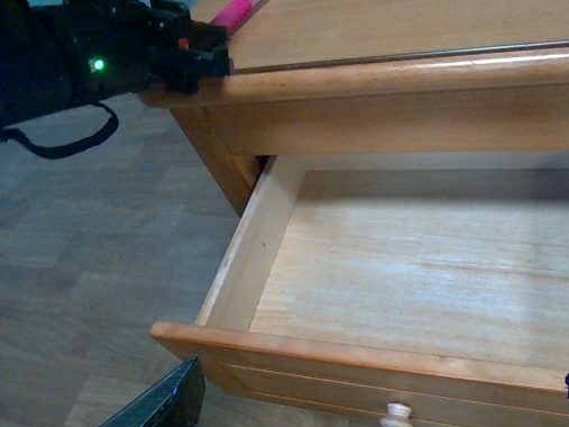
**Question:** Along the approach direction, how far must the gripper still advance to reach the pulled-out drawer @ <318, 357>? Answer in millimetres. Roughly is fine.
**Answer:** 153 millimeters

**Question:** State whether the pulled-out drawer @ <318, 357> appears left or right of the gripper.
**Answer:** Left

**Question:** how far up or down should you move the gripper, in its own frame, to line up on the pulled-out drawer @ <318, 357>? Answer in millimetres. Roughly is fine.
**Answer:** Down 132 millimeters

